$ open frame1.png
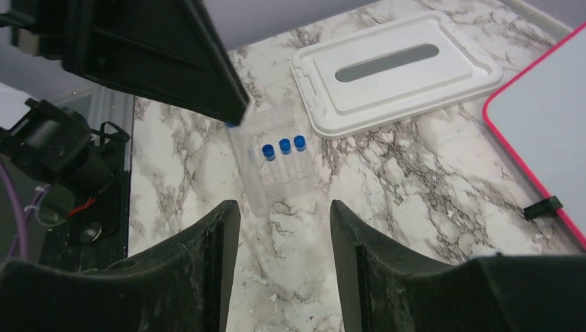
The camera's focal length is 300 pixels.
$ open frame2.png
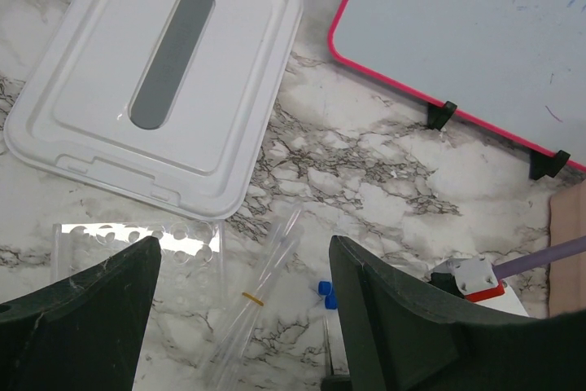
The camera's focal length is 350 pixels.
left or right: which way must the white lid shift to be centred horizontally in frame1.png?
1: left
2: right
1

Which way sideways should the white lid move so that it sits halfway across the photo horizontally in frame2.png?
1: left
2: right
2

